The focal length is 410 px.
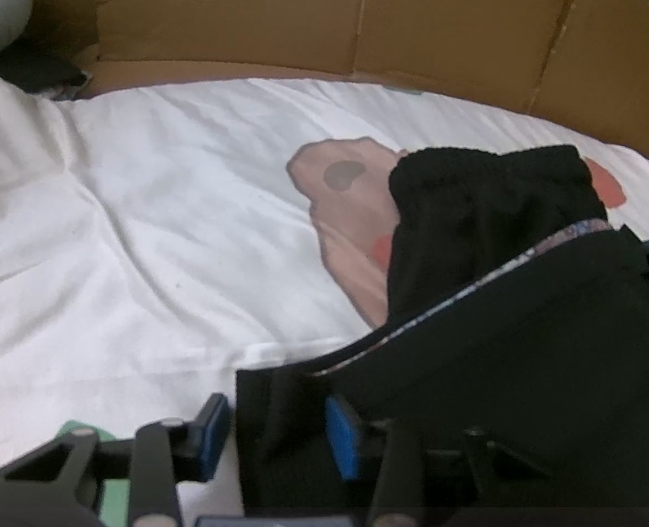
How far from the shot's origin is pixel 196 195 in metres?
0.209

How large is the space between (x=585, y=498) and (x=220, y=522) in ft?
0.223

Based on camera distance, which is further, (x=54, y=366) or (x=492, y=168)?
(x=492, y=168)

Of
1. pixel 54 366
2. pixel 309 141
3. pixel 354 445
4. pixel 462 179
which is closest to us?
pixel 354 445

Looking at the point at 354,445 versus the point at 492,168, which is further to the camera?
the point at 492,168

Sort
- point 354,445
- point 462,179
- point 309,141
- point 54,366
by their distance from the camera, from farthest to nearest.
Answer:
point 309,141 → point 462,179 → point 54,366 → point 354,445

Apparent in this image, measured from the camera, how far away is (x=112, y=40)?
37.9cm

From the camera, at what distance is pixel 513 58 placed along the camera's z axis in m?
0.338

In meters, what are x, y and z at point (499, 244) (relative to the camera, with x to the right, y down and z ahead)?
(0.079, -0.009, 0.169)

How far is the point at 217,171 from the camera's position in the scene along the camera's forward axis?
0.223 m

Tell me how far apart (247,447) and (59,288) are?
116 millimetres

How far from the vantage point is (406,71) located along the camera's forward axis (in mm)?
374

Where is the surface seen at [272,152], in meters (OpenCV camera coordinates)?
(-0.031, -0.069, 0.242)

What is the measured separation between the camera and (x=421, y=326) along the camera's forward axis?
146 mm

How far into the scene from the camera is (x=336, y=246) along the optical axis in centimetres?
20.2

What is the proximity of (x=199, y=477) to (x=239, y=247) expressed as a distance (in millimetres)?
122

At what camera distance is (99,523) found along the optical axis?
0.150ft

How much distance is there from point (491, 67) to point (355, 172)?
9.36 inches

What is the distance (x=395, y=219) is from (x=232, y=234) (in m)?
0.088

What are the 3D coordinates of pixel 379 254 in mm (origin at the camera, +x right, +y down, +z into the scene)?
(28, -5, 203)

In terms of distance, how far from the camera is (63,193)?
0.644ft

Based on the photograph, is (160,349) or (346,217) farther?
(346,217)

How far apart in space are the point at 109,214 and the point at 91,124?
4.09 inches
